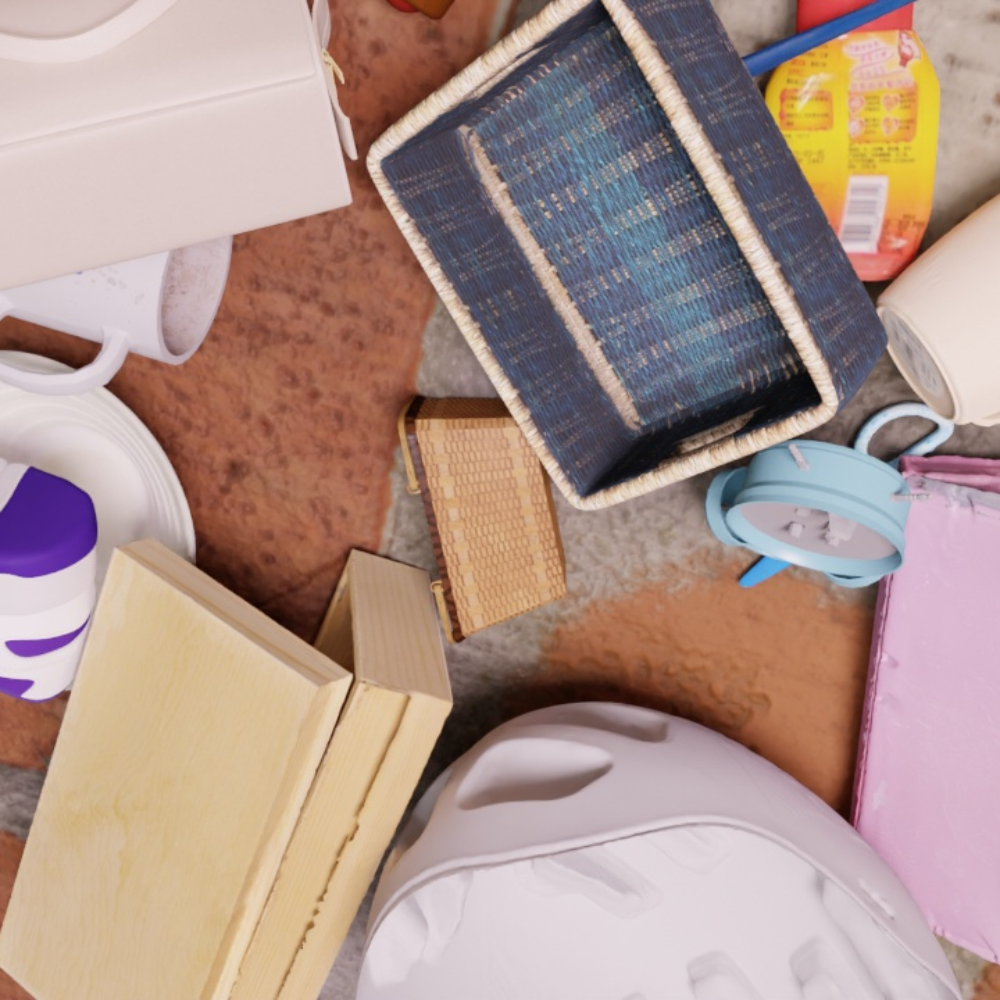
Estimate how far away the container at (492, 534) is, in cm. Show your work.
Edges: (422, 395), (480, 631)
True span ≈ 11.7 cm
Span in pixels = √((480 - 422)² + (631 - 395)²) = 243 px
Focal length ≈ 1270 px
Depth = focal length × true span / span in pixels = 1270 × 11.7 / 243 = 61.1 cm
